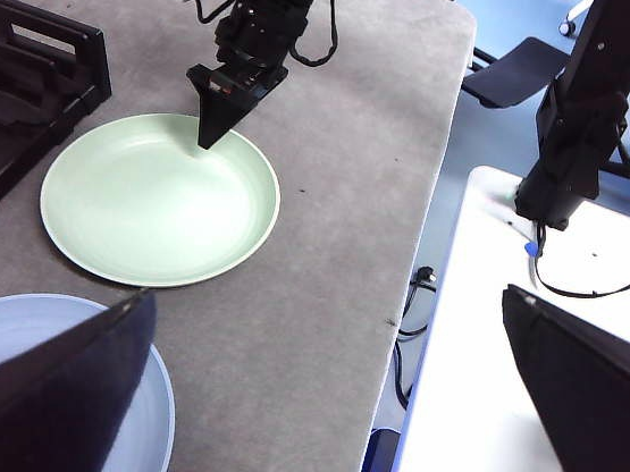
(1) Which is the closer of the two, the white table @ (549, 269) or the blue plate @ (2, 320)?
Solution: It's the blue plate.
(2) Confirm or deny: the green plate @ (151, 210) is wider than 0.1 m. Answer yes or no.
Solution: Yes
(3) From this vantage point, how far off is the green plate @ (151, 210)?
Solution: Depth: 0.473 m.
